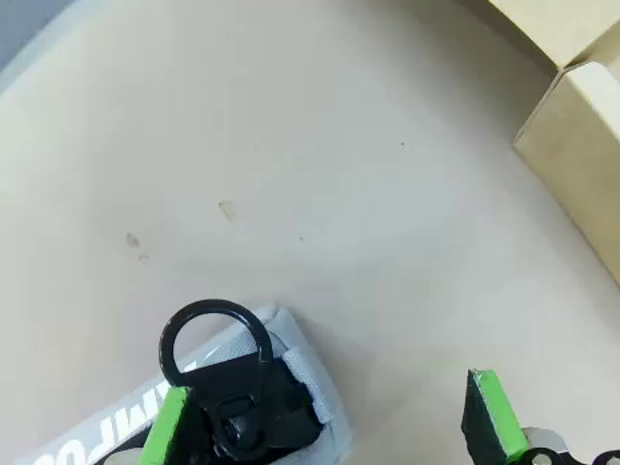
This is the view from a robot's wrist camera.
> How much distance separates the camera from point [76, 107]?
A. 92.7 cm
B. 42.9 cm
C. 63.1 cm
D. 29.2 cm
D. 29.2 cm
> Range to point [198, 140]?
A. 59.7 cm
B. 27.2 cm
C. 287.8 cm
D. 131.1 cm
B. 27.2 cm
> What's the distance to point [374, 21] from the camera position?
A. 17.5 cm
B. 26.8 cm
B. 26.8 cm
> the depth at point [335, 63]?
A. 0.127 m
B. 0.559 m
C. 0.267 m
C. 0.267 m
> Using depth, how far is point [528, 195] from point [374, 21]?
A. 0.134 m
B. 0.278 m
A. 0.134 m
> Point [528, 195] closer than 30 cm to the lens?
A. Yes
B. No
A. Yes
